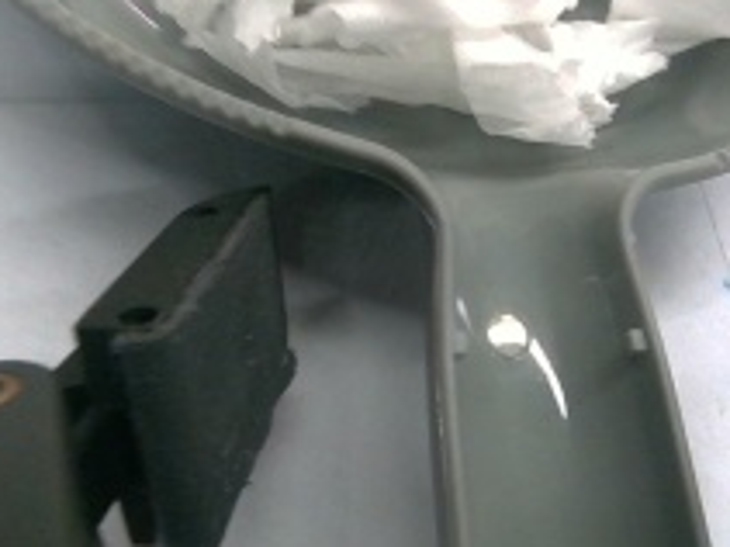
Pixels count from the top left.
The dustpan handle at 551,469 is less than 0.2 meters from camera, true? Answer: yes
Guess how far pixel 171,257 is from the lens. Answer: 0.082 meters
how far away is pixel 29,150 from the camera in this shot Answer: 0.123 meters
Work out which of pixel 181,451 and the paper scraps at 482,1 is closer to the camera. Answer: pixel 181,451
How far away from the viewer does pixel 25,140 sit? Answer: 0.123 meters
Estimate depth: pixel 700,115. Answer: 0.119 meters
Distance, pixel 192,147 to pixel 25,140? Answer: 0.024 meters
